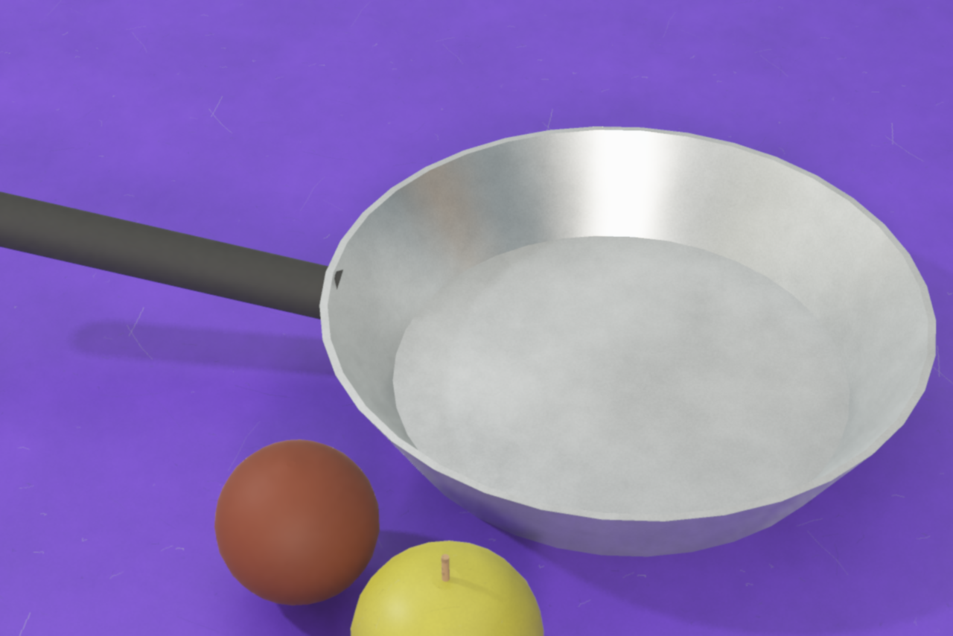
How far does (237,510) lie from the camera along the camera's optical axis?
550 millimetres

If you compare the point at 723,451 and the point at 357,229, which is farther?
the point at 357,229

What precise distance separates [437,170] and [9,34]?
0.309 m

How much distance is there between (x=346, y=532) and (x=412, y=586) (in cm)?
4.6

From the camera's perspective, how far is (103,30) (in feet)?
2.914

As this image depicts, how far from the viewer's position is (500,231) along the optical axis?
2.384 feet

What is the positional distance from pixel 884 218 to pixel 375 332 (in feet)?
0.825

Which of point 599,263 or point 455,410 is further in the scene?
point 599,263

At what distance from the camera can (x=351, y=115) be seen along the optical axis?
2.696 feet

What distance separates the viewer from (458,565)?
51.8 centimetres

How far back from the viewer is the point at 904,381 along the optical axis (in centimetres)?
61.5

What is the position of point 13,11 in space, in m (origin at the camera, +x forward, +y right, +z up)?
(0.904, -0.257, 0.170)

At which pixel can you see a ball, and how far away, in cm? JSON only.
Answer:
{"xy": [297, 522], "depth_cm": 54.3}

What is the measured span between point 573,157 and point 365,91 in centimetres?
15.5

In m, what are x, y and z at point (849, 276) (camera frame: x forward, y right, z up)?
(0.682, 0.157, 0.017)

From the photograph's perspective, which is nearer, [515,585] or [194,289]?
[515,585]

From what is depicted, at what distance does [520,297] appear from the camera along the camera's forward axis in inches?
27.73

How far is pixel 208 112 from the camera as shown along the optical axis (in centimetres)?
82.5
